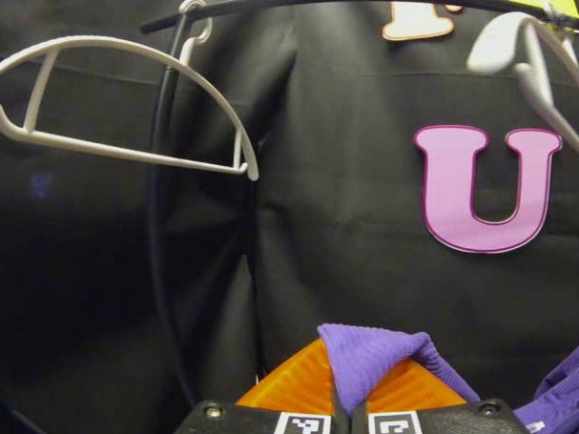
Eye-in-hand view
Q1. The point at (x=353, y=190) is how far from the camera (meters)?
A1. ~0.612 m

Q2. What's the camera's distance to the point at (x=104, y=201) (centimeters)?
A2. ~34.4 cm

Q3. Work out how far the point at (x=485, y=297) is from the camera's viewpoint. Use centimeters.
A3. ~52.4 cm

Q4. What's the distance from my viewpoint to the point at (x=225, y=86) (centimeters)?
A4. ~49.5 cm

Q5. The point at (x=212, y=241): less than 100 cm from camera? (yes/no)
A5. Yes

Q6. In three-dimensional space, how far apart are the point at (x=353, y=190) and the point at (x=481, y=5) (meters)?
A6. ~0.474 m

